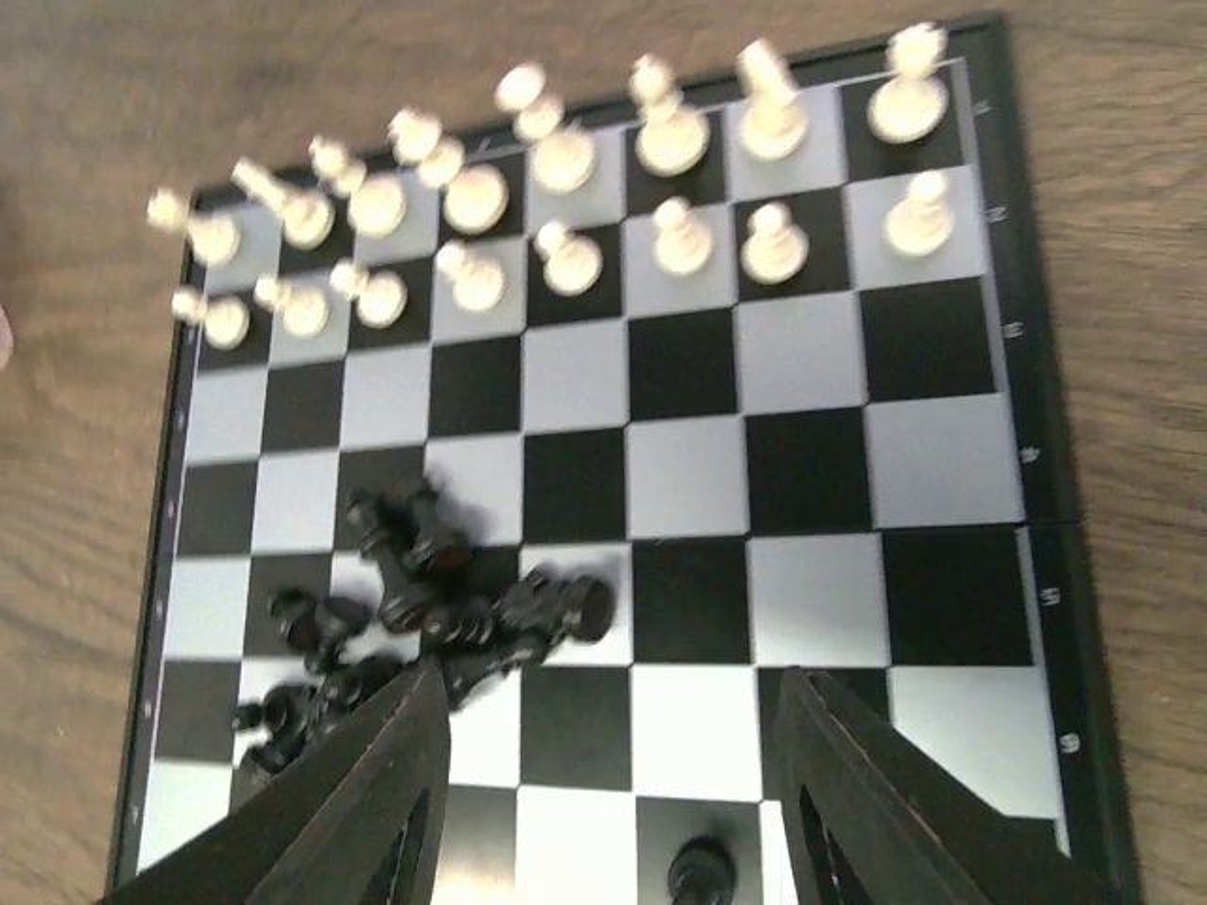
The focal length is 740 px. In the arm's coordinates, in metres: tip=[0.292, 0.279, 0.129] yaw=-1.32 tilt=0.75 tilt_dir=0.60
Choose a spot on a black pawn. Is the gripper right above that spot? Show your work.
Black pawn: at (702, 877)
Where the gripper would land: (730, 684)
Gap right in the picture ≈ -0.007 m
Gap up in the picture ≈ -0.043 m
Picture right, in the arm's axes = (cos(yaw), sin(yaw)) = (cos(-1.32), sin(-1.32)) = (0.248, -0.969)
Picture up, in the arm's axes = (-sin(yaw), cos(yaw)) = (0.969, 0.248)
Move = gap right × picture right + gap up × picture up = -0.007 × (0.248, -0.969) + (-0.043) × (0.969, 0.248) = (-0.043, -0.004) m
New position = tip + move = (0.292, 0.279) + (-0.043, -0.004) = (0.249, 0.275) m
Distance to move = √((-0.043)² + (-0.004)²) = 0.043 m
Lined up (within 0.02 m)? 0.043 ≥ 0.02, so no
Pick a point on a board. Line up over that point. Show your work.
Board: at (811, 470)
Where the gripper would land: (730, 684)
Gap right in the picture ≈ 0.023 m
Gap up in the picture ≈ 0.053 m
Picture right, in the arm's axes = (cos(yaw), sin(yaw)) = (cos(-1.32), sin(-1.32)) = (0.248, -0.969)
Picture up, in the arm's axes = (-sin(yaw), cos(yaw)) = (0.969, 0.248)
Move = gap right × picture right + gap up × picture up = 0.023 × (0.248, -0.969) + 0.053 × (0.969, 0.248) = (0.057, -0.009) m
New position = tip + move = (0.292, 0.279) + (0.057, -0.009) = (0.349, 0.270) m
Distance to move = √(0.057² + (-0.009)²) = 0.058 m
Lined up before the move (within 0.02 m)? 0.058 ≥ 0.02, so no
